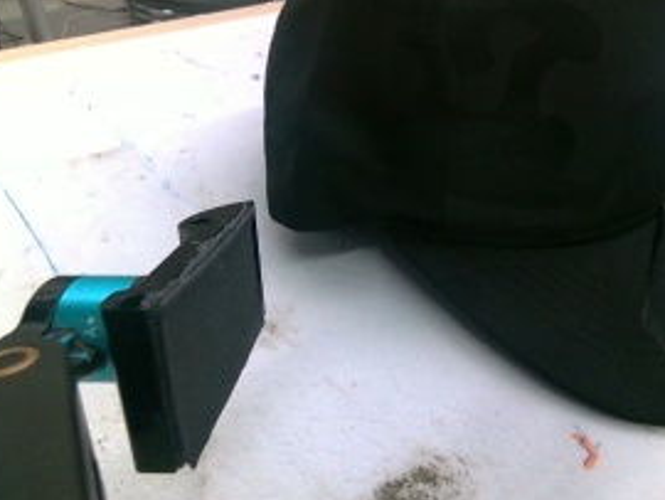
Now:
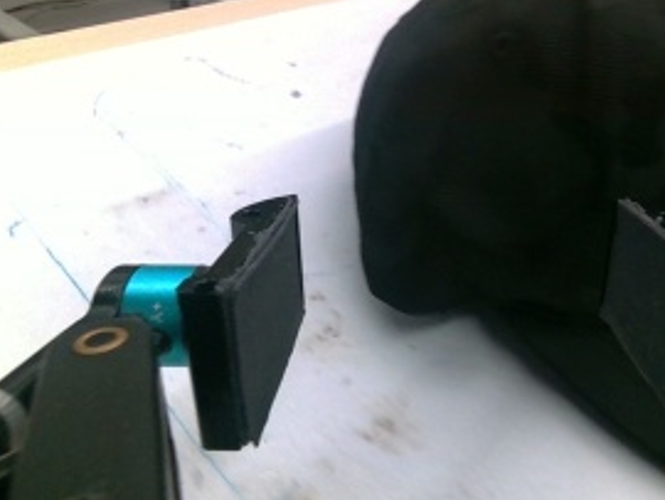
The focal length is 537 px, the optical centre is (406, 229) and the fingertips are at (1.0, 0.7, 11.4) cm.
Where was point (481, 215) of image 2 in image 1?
[349, 133]
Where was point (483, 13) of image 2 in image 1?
out of view
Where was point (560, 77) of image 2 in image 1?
out of view
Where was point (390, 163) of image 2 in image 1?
[279, 96]
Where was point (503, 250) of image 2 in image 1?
[371, 165]
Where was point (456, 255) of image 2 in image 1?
[333, 174]
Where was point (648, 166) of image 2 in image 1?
[482, 71]
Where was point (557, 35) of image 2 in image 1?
out of view
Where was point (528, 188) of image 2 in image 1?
[385, 106]
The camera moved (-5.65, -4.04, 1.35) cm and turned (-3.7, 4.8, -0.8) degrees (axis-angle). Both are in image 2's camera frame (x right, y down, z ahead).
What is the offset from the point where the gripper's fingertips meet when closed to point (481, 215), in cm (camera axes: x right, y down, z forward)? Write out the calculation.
In image 1: (349, 133)
Lens distortion: small
Without the rotation = (349, 133) rotated by (3.7, -4.8, 0.8) degrees = (303, 94)
Disparity in x = 303 - 481 = -178 px
Pixels from centre = 303 - 406 = -103 px
Depth = (focal length * move right - pixels from centre * move ahead) / disparity = (537 * (-5.65) - (-103) * 1.35) / (-178) = (-3034.05 - (-139.05)) / (-178) = -2895 / (-178) = 16.3 cm
Right of the camera = (x - centre x) * depth / focal length = (481 - 406) * 16.3 / 537 = 2.3 cm
Down from the camera = (y - centre y) * depth / focal length = (215 - 229) * 16.3 / 537 = -0.4 cm
From the fingertips = (right, down, depth) - fingertips = (2.3, -0.4, 16.3) - (1.0, 0.7, 11.4) = (1.3, -1.1, 4.9) cm
Would closing now pinch that exact spot? no
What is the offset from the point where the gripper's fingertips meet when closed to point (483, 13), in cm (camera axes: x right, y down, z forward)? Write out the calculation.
In image 1: out of view, so can't triangulate
Depth ~ 15.6 cm
Right of the camera = (x - centre x) * depth / focal length = (483 - 406) * 15.6 / 537 = 2.2 cm
Down from the camera = (y - centre y) * depth / focal length = (13 - 229) * 15.6 / 537 = -6.3 cm
From the fingertips = (right, down, depth) - fingertips = (2.2, -6.3, 15.6) - (1.0, 0.7, 11.4) = (1.2, -7.0, 4.2) cm
Would closing now pinch that exact spot? no
